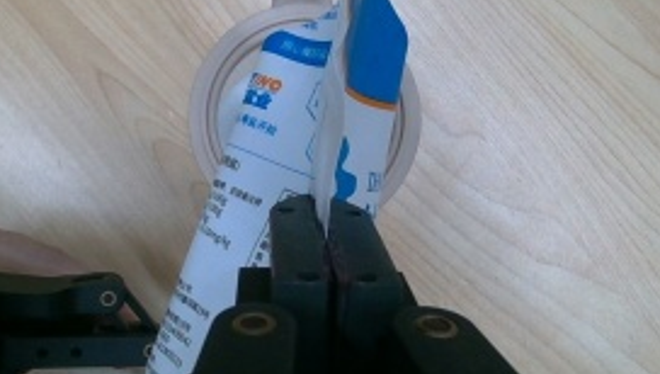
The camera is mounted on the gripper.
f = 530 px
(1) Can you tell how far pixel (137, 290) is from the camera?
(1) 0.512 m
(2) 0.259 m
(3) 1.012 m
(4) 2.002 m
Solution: (2) 0.259 m
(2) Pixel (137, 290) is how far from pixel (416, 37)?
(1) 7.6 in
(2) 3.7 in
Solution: (1) 7.6 in
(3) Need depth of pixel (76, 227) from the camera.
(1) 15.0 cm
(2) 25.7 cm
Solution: (2) 25.7 cm
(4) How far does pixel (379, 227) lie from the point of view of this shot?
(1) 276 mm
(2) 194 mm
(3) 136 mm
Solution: (1) 276 mm
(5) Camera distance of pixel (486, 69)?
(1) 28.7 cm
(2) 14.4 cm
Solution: (1) 28.7 cm
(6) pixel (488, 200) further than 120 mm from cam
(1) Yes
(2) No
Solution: (1) Yes
